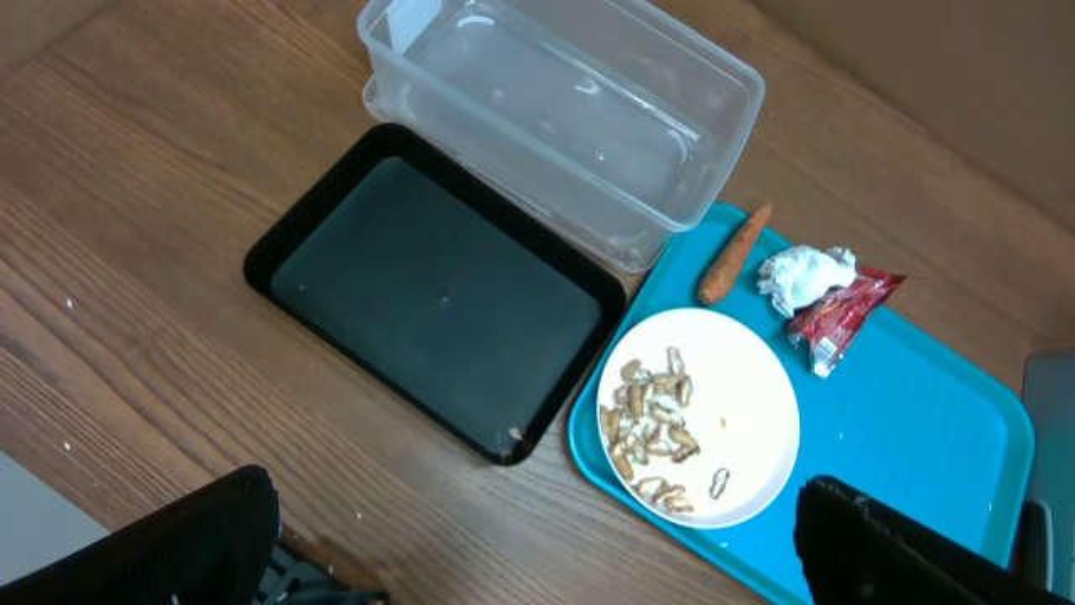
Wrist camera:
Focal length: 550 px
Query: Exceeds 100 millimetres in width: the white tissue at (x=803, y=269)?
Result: No
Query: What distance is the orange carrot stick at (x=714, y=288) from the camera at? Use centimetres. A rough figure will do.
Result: 50 centimetres.
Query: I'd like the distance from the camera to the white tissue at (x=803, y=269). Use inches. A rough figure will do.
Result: Close to 20 inches.
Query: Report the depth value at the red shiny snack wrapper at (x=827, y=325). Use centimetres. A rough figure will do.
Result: Around 51 centimetres.
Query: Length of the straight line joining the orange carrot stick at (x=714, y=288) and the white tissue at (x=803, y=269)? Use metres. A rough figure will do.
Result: I get 0.09 metres.
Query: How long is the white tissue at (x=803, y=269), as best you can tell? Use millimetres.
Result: Roughly 86 millimetres.
